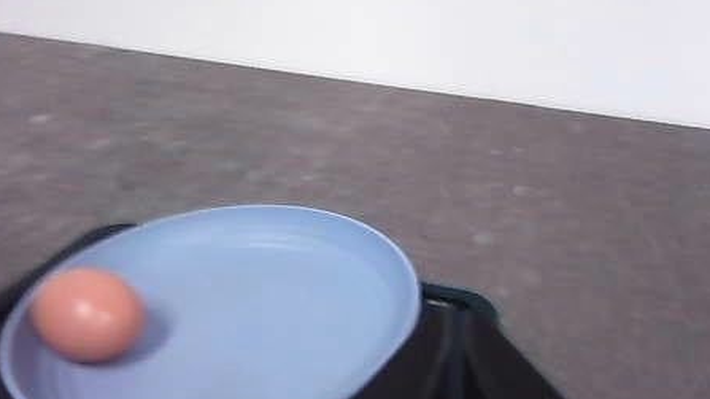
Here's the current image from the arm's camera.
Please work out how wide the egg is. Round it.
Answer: 2 inches
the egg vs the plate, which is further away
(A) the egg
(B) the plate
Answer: B
